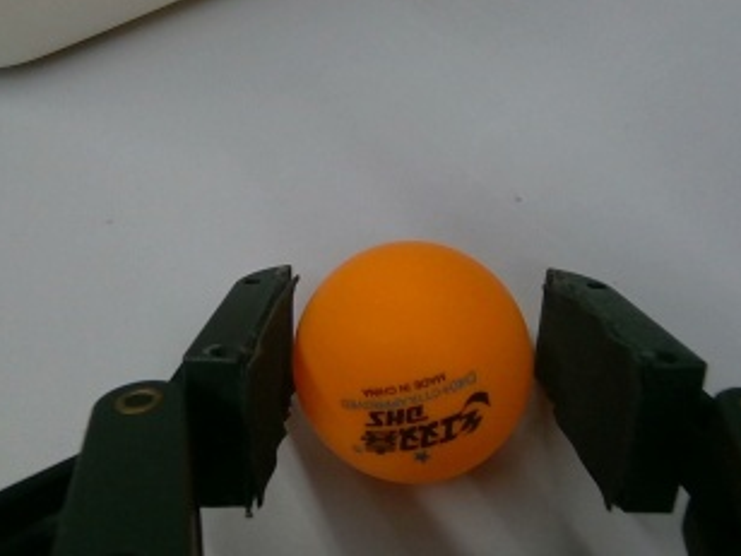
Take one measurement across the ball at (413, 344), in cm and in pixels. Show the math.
True size ~ 3.8 cm
Opposite edges: (413, 241), (413, 482)
Size in pixels = 482 - 241 = 241 px
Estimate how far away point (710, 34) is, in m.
0.163
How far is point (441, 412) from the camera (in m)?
0.073
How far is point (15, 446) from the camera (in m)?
0.107
